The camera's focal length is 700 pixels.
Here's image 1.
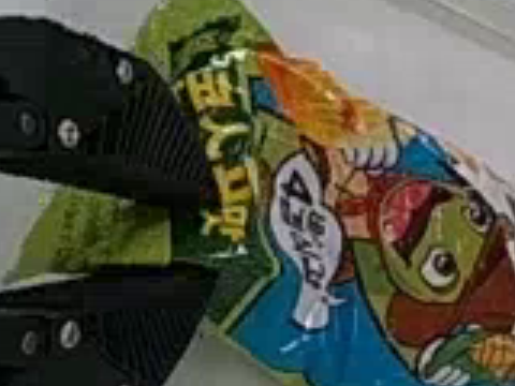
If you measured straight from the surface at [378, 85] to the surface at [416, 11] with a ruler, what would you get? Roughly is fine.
0.12 meters
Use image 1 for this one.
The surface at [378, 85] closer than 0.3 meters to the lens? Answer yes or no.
No
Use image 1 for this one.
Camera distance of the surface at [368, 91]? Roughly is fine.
0.42 meters
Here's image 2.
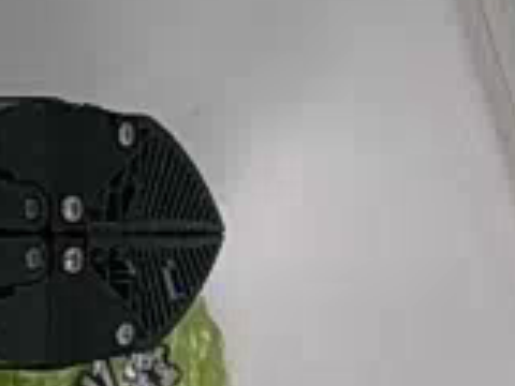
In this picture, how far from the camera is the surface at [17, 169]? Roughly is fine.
0.18 meters
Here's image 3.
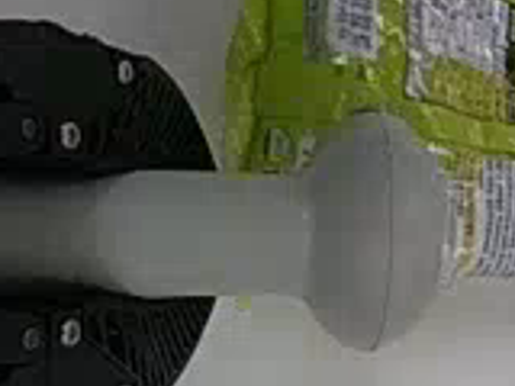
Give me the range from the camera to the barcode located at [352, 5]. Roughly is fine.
0.27 meters
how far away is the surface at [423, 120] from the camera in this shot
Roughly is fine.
0.27 meters
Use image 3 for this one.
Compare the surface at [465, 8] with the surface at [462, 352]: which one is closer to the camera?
The surface at [465, 8]
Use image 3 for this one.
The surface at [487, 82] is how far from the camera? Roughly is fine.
0.29 meters
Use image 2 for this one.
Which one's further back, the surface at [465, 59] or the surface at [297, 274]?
The surface at [465, 59]
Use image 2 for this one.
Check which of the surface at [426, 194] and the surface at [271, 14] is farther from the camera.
The surface at [426, 194]
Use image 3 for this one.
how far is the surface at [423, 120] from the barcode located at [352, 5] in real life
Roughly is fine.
0.05 meters
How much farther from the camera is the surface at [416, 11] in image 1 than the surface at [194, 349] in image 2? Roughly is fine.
0.27 meters
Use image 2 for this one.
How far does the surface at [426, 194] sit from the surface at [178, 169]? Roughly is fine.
0.19 meters
